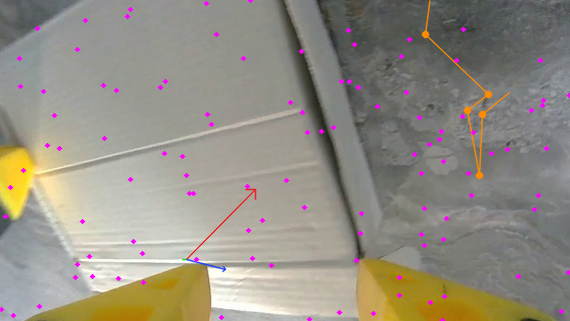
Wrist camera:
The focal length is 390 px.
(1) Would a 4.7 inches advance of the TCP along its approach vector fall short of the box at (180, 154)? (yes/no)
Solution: no
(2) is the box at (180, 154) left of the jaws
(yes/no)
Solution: yes
